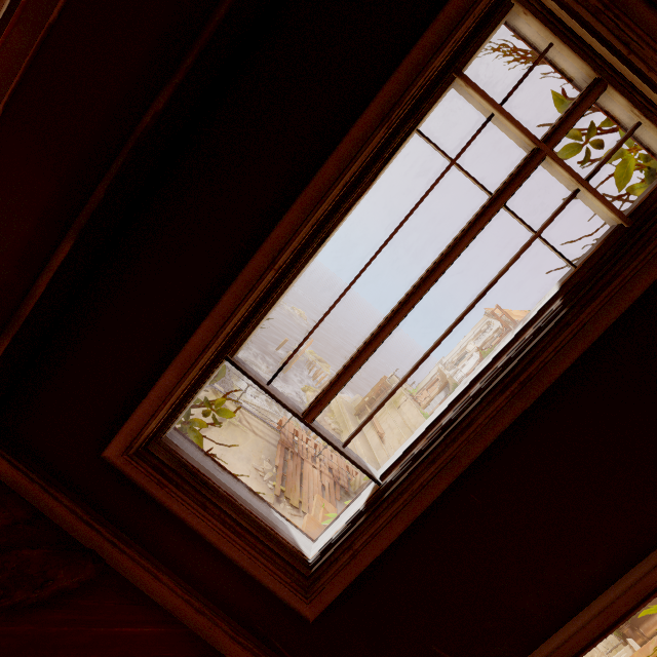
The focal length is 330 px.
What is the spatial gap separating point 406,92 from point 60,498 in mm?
2423

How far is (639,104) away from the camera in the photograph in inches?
52.3

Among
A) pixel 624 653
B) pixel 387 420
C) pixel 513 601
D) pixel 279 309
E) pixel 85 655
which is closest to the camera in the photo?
pixel 85 655

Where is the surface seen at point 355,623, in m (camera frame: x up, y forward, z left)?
(-1.49, 1.66, -0.14)

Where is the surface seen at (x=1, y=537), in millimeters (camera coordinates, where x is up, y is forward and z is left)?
(-930, 1462, 1455)

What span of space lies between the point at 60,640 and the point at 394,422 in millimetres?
31211

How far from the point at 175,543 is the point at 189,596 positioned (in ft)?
0.91

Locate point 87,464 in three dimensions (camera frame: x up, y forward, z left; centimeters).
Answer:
(-68, 164, 120)

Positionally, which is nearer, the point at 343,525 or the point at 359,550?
the point at 359,550

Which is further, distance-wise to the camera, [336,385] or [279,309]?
[279,309]

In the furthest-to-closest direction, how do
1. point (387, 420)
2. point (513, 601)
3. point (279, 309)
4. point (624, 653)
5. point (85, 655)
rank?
point (279, 309) > point (387, 420) > point (624, 653) > point (513, 601) > point (85, 655)

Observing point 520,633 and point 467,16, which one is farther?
point 520,633

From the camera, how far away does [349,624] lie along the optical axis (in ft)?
5.44

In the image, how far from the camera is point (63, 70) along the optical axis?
3.85 feet

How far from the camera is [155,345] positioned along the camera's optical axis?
5.03 feet

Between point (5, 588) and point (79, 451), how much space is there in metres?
0.54

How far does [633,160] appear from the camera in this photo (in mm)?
1800

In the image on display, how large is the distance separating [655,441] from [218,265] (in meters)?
2.07

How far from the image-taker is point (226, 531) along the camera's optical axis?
159cm

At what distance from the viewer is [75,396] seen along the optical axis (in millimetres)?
1599

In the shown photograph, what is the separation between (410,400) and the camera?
1226 inches

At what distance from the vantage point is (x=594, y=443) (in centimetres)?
145

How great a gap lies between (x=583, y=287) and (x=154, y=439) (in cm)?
212
